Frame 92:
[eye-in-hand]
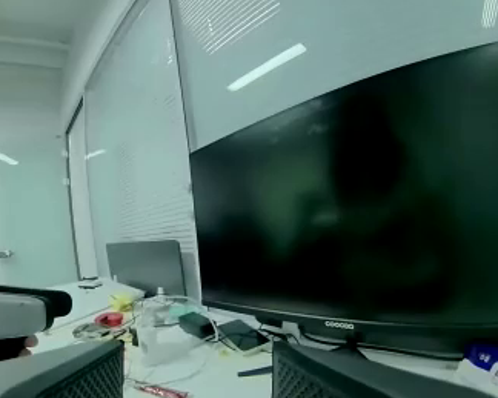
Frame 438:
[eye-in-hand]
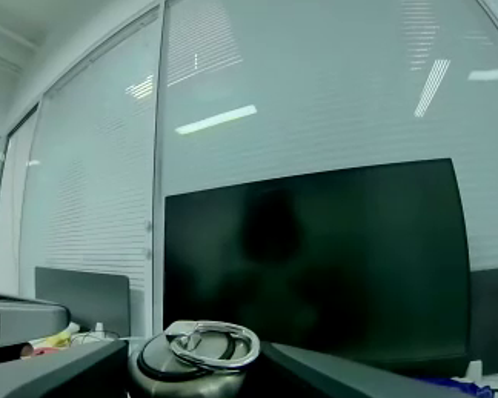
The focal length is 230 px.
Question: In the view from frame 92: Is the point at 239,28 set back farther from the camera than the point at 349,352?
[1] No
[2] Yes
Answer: 2

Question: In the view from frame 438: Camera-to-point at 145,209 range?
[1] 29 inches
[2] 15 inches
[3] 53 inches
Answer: 1

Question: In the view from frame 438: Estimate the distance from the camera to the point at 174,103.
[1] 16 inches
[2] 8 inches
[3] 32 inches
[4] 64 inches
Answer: 3

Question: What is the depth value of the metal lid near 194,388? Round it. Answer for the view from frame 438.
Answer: 2 inches.

